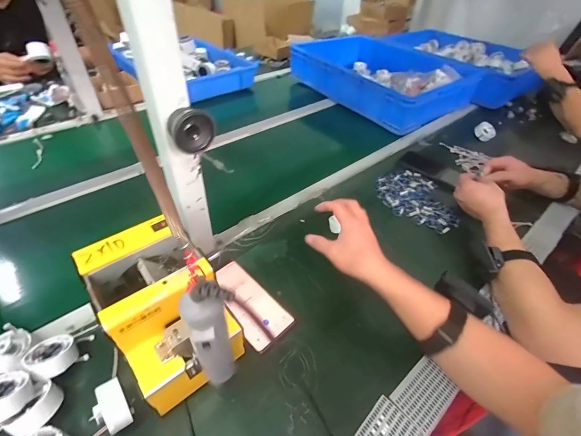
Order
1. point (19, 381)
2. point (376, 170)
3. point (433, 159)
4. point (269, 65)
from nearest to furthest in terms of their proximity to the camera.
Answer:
point (19, 381)
point (376, 170)
point (433, 159)
point (269, 65)

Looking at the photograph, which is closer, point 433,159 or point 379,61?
point 433,159

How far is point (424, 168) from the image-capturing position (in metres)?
0.780

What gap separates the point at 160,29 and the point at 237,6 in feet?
7.693

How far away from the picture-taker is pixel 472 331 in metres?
0.362

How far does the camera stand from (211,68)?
1.112 metres

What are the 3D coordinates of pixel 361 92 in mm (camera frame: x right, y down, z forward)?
(231, -412, 983)

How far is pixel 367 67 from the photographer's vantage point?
1291 millimetres

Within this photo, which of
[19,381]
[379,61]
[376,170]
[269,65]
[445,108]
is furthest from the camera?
[269,65]

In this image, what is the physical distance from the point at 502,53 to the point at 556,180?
84.5 cm

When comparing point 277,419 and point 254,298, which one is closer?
point 277,419

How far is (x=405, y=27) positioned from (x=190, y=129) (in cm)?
187.6

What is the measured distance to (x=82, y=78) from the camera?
33.59 inches

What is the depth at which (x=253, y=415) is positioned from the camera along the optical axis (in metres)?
0.374

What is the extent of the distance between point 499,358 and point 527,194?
0.556 meters

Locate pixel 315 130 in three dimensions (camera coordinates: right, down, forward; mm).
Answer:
(101, -350, 1201)

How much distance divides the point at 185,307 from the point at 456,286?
360 mm

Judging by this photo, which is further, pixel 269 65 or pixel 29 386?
pixel 269 65

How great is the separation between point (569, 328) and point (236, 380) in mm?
464

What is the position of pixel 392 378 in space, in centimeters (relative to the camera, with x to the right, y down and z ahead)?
(14.1, 22.1, 41.3)

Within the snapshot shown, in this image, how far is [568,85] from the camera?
81.9 cm

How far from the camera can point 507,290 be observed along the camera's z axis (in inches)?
18.79

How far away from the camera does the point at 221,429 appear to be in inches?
14.27
